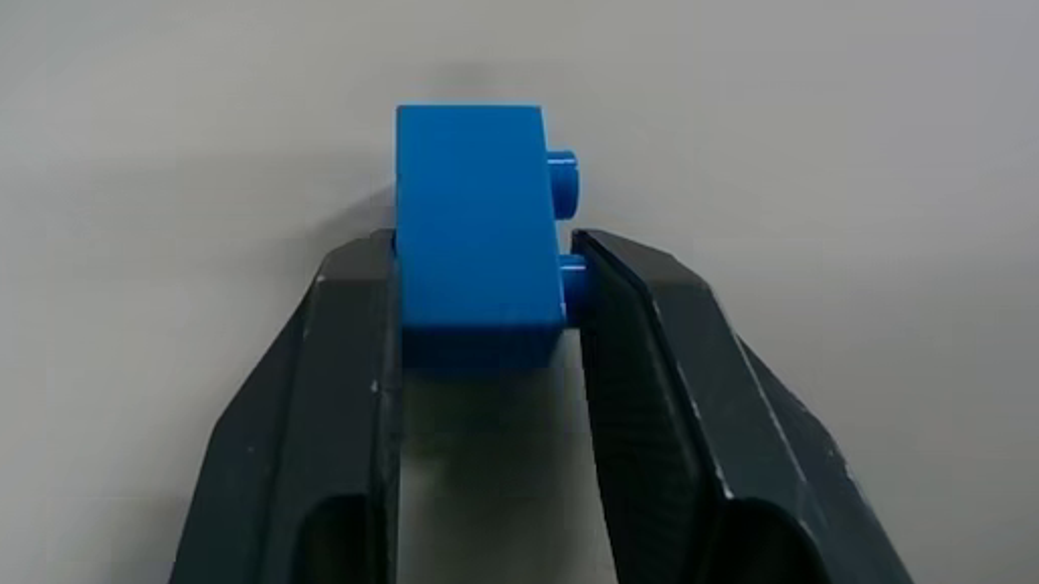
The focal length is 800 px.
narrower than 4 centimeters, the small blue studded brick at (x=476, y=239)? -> yes
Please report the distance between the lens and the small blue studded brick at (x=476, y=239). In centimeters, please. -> approx. 9.1 centimeters
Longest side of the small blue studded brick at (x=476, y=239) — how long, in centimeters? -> approx. 3.4 centimeters
